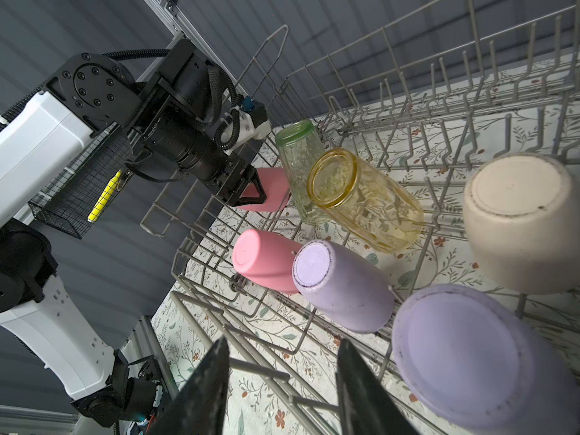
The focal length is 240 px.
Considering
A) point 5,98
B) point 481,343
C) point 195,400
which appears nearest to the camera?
point 195,400

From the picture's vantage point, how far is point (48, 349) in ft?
1.132

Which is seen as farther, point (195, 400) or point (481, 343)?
point (481, 343)

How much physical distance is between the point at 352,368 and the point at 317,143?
1.017 feet

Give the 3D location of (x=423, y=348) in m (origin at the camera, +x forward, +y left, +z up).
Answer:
(0.133, -0.070, -0.065)

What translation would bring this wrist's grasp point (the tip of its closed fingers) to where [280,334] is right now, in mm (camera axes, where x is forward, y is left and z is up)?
(307, 13, -130)

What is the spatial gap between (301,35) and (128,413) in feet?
2.681

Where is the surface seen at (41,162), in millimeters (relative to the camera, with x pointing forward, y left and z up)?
(249, 265, 55)

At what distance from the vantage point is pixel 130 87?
0.256 meters

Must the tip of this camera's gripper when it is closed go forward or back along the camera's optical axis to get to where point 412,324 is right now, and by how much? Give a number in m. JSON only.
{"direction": "forward", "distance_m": 0.045}

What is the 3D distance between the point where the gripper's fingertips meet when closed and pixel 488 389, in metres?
0.094

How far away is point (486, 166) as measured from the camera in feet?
0.592

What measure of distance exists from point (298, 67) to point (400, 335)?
0.674 m

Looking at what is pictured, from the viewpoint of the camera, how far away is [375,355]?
0.301 metres

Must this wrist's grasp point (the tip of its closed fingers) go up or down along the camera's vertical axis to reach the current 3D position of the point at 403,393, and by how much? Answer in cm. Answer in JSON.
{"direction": "down", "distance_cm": 12.6}

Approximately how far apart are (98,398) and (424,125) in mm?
716

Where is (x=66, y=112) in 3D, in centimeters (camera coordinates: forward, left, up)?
(24.0, 23.0, 10.1)

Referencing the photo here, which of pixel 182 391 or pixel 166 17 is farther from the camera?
pixel 166 17

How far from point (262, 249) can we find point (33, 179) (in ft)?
0.852

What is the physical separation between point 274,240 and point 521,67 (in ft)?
1.490

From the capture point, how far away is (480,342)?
119mm

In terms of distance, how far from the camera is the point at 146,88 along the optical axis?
0.263m

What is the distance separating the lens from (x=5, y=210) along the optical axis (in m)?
0.254

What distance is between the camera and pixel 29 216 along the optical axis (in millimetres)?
542

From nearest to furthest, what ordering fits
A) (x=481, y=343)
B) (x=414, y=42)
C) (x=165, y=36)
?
1. (x=481, y=343)
2. (x=414, y=42)
3. (x=165, y=36)

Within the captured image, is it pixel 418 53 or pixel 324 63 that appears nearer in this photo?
pixel 418 53

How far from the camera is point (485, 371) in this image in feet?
0.373
